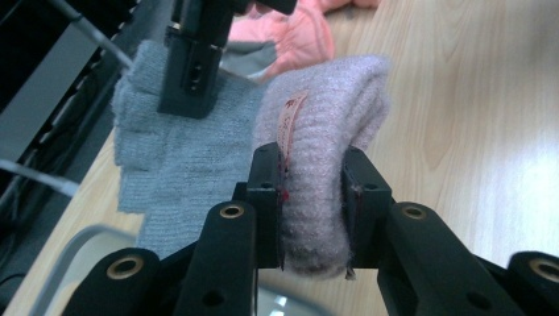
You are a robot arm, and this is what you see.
what depth is point <272, 210> at
Use m.
Answer:
0.075 m
From where this photo was taken, how far away is point <4, 157> in m?
Answer:
1.263 m
Give the depth of point <166, 273> relative to the camera. Use m.
Answer:
0.061 m
How much distance separates the camera from point <419, 144> in m?
Answer:
0.270 m
Say the depth of point <359, 83>. Use m.
Answer:
0.101 m
What is the depth value of point <94, 240> in m?
Answer:
0.269 m
Tell me the distance from the viewpoint to point <194, 181>. Use m.
Answer:
0.147 m
